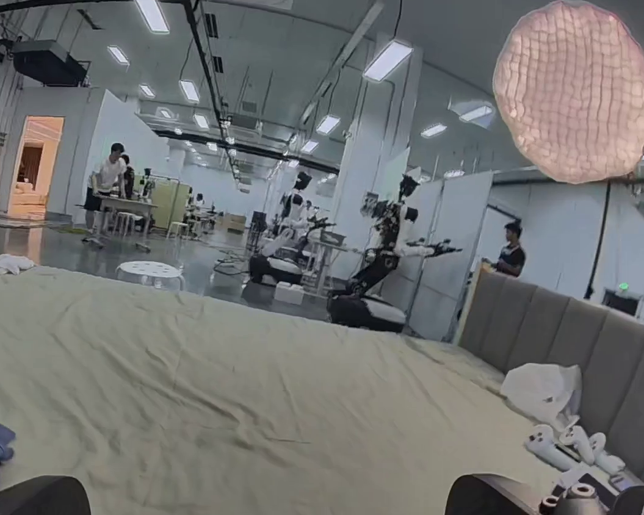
From where the picture was taken, point (265,254) is about 4.53m away.
The distance from the camera to point (446,292) is 3.32m.
From the viewpoint of this photo, point (417,48) is 6.30m away.
The depth of point (51,464) is 0.24m.
The depth of point (522,328) is 1.12m.
Between point (321,509) and point (395,142), the one closer to the camera is point (321,509).
